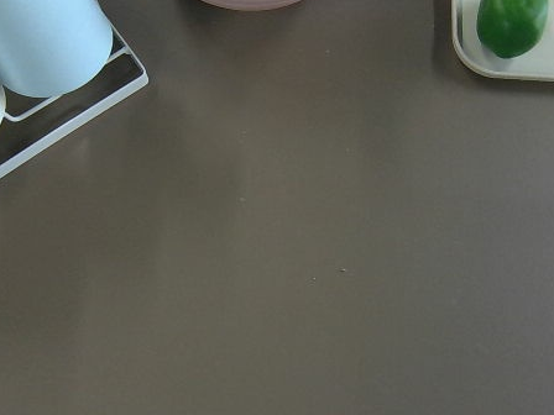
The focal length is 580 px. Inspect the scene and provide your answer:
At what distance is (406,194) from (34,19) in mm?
271

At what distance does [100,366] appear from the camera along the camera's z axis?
0.390m

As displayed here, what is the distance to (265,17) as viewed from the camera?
456 mm

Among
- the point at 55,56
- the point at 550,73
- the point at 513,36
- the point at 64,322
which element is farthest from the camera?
the point at 550,73

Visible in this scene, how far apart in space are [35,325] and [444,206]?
304mm

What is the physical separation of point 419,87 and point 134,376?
0.988ft

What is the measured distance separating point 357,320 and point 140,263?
0.523 ft

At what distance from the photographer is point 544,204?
0.434 metres

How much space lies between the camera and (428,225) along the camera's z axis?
1.395 feet

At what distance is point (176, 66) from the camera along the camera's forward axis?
0.443m

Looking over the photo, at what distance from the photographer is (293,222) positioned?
420 mm

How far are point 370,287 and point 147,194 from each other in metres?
0.174

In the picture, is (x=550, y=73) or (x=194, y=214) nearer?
(x=194, y=214)

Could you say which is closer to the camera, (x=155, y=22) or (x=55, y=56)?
(x=55, y=56)

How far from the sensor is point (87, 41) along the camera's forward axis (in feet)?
1.087

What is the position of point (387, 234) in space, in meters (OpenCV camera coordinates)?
(0.081, 0.020, 0.422)

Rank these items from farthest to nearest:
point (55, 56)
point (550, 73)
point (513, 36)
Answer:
point (550, 73), point (513, 36), point (55, 56)

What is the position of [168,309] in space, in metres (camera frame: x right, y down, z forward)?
(-0.075, 0.071, 0.401)

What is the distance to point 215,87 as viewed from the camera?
1.445 ft

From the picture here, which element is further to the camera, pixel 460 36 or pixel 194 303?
pixel 460 36

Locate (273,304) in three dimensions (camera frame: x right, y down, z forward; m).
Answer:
(-0.002, 0.069, 0.406)

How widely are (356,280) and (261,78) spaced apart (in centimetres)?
17.0

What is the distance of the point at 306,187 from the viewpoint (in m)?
0.427
